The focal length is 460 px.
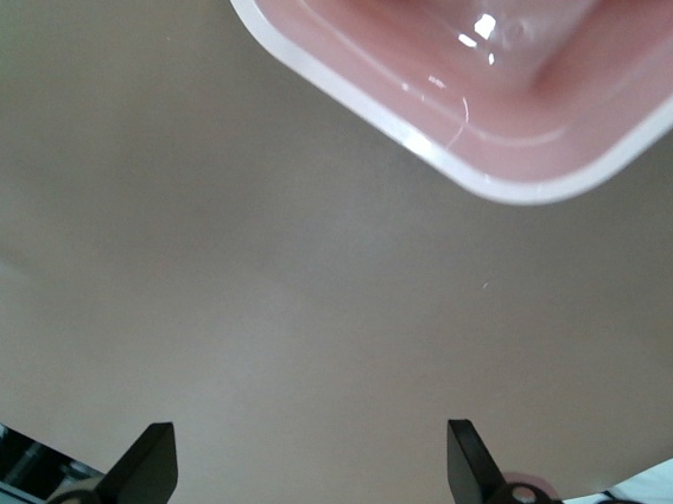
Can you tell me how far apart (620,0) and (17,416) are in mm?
1141

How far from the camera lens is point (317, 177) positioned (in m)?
0.440

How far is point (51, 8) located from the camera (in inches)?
15.83

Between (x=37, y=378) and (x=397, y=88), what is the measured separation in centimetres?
84.0

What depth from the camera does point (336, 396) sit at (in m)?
0.637

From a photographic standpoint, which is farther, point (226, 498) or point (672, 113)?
point (226, 498)

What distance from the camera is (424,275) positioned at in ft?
1.573

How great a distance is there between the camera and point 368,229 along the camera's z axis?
461mm

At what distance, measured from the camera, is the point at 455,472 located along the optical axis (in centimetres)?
13.6

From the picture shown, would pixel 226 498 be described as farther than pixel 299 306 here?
Yes

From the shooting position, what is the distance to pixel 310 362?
606 millimetres

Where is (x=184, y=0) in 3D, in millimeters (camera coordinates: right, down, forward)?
(-122, -203, 373)

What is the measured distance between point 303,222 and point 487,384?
0.302m

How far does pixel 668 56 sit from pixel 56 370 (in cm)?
88.9

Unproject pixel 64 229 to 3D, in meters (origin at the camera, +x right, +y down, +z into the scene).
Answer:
(-0.332, -0.027, 0.563)

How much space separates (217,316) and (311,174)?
0.830ft

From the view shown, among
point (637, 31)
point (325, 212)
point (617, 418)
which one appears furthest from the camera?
point (617, 418)

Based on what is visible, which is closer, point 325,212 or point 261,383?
point 325,212

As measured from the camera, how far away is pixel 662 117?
0.698 feet

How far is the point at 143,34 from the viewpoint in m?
0.397

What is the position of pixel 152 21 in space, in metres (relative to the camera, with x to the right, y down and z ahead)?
(-0.154, -0.193, 0.389)

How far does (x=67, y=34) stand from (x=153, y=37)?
0.086m

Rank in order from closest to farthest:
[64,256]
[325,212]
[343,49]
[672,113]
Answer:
[672,113], [343,49], [325,212], [64,256]
